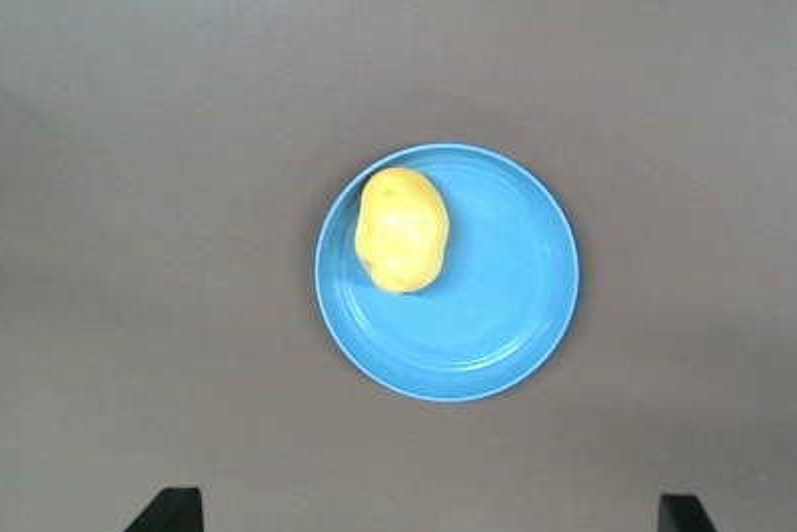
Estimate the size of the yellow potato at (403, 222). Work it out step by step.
Real size: about 8.9 cm
Opposite edges: (392, 291), (412, 171)
Size in the image = sqrt((412 - 392)^2 + (291 - 171)^2) = 122 px
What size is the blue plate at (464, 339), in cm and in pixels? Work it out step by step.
Real size: about 20.0 cm
Opposite edges: (316, 273), (578, 273)
Size in the image = 578 - 316 = 262 px
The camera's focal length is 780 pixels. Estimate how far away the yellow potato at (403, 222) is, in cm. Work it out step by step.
Distance from the camera = focal length * real size / size in the image = 780 * 8.9 / 122 = 56.9 cm
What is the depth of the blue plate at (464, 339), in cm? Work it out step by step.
Distance from the camera = focal length * real size / size in the image = 780 * 20.0 / 262 = 59.5 cm
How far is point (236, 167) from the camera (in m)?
0.597
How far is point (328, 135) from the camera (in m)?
0.592
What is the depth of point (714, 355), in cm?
61.7
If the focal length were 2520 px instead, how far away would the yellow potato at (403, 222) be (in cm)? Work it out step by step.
Distance from the camera = focal length * real size / size in the image = 2520 * 8.9 / 122 = 183.8 cm
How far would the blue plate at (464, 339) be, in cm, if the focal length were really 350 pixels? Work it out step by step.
Distance from the camera = focal length * real size / size in the image = 350 * 20.0 / 262 = 26.7 cm
